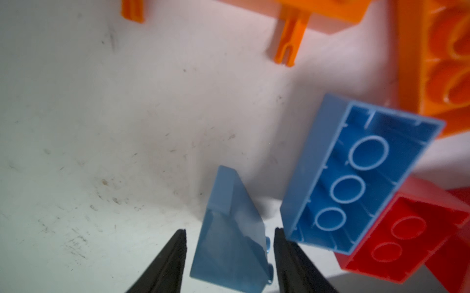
Using top-left origin pixel coordinates, which of the blue brick at 366,143 or the red lego brick at 423,216 has the minimum vertical coordinate?
Answer:
The blue brick.
Suppose the arm on whichever side of the frame is closer handles the blue brick at 366,143. Is that the right-side arm?
Answer:
Yes.
Would it be wrong to say the gripper is to the right of the red lego brick at 423,216 in the wrist camera image?
Answer:
Yes.
